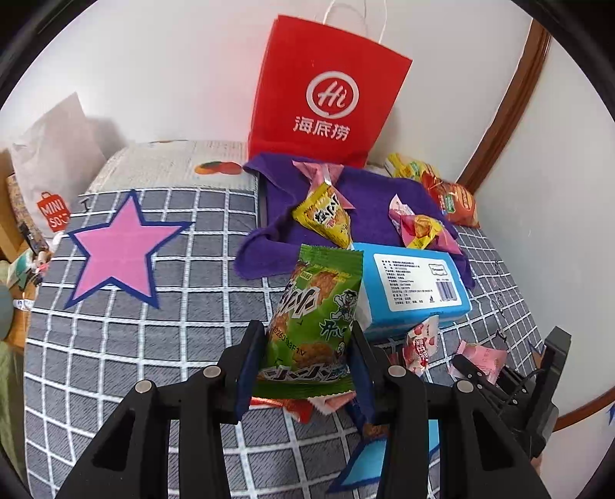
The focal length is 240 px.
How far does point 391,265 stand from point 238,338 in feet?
0.55

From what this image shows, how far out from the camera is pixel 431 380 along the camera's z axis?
224 millimetres

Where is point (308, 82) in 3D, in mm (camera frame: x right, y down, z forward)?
(7, -276, 275)

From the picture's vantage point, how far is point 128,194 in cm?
26.1

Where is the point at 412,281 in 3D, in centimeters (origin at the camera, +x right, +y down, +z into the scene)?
(11.2, 1.5, 22.6)

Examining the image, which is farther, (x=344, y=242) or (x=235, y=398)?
(x=344, y=242)

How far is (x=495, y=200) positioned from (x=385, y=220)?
1.754 ft

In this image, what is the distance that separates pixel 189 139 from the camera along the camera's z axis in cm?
40.3

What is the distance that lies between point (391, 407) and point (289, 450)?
0.14 m

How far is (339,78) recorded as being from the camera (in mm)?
272

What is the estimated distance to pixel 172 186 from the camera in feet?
0.98

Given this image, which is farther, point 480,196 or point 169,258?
point 480,196

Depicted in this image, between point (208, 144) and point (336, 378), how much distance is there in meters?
0.47

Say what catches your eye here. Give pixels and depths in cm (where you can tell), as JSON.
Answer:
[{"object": "white bag", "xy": [50, 169]}, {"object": "tissue box", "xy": [414, 283], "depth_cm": 22.5}, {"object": "red paper bag", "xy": [326, 96], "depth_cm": 29.8}, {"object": "green snack packet", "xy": [316, 318], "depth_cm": 9.3}, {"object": "yellow packet", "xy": [326, 218], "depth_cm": 28.1}, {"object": "bed", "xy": [154, 345], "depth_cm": 17.5}]

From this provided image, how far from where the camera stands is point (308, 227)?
0.30m

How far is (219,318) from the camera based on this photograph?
0.21 metres

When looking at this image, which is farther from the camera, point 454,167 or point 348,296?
point 454,167

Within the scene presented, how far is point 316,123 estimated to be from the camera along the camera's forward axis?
13.33 inches
